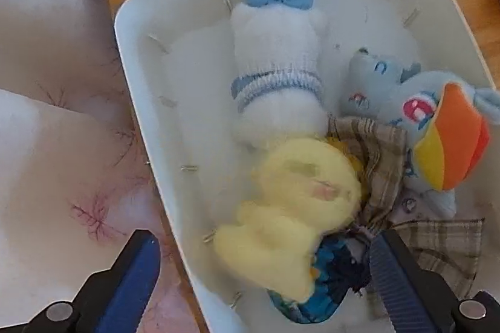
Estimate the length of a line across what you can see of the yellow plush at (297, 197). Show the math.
Actual size ~ 11.1 cm
Endpoints: (253, 283), (327, 142)
Size in the image = sqrt((327 - 253)**2 + (283 - 142)**2) = 159 px
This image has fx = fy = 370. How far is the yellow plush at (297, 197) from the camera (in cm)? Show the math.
Distance = focal length * actual size / size in the image = 370 * 11.1 / 159 = 25.8 cm
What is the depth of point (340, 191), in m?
0.251
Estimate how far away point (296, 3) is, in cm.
29.0
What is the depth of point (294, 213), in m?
0.248
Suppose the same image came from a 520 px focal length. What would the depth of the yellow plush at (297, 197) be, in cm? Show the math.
Distance = focal length * actual size / size in the image = 520 * 11.1 / 159 = 36.3 cm
